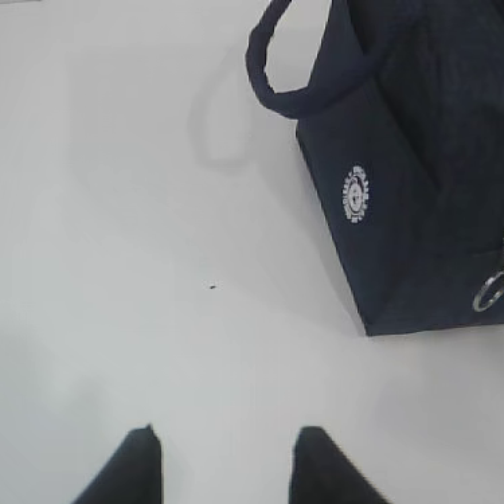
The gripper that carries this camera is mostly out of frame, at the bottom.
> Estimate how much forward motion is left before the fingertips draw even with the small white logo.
That'd be 295 millimeters.
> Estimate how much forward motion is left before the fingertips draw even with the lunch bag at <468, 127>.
That'd be 201 millimeters.
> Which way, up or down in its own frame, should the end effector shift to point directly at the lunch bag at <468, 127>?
It's up.
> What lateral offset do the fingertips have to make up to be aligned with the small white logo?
From here, 82 millimeters to the right.
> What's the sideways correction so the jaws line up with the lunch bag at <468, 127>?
It's 108 millimeters to the right.
